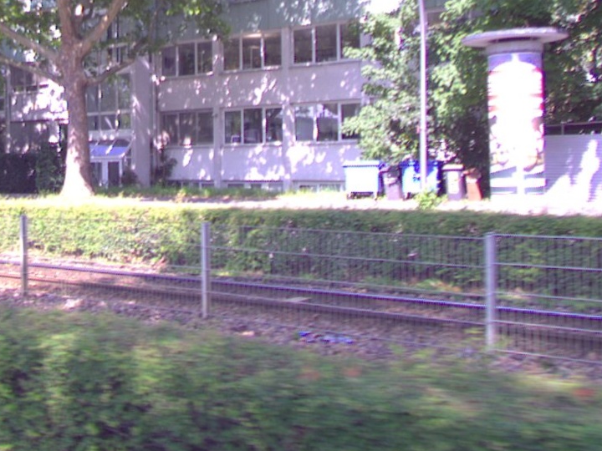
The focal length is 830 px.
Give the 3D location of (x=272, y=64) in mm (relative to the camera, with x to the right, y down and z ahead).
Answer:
(-1303, -7064, 37816)

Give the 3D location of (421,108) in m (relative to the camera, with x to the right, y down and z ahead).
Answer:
(3.42, -3.37, 25.61)

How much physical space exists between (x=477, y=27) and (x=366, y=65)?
278 inches

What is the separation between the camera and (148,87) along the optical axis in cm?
4053

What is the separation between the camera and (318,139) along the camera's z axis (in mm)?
36962

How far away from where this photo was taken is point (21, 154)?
3790 centimetres

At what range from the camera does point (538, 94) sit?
21477 millimetres

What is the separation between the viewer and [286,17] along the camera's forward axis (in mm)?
36965

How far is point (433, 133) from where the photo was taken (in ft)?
83.2

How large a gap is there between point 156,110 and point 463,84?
20776 mm

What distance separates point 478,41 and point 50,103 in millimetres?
28662

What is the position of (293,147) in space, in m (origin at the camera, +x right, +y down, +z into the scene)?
(-0.41, -3.36, 37.49)

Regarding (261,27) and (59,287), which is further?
(261,27)

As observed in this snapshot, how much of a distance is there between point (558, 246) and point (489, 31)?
496 inches

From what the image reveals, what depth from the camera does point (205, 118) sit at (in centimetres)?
4316

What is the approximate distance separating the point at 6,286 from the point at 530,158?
49.7ft

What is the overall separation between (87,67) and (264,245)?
25.3m

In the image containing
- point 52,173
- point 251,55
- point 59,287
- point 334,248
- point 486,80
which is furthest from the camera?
point 251,55

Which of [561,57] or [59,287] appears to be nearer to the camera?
[59,287]

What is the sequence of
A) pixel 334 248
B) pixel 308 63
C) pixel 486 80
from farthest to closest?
pixel 308 63
pixel 486 80
pixel 334 248

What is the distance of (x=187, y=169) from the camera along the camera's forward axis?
40379 millimetres

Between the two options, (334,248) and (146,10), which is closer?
(334,248)

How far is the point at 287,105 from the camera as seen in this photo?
3740 cm
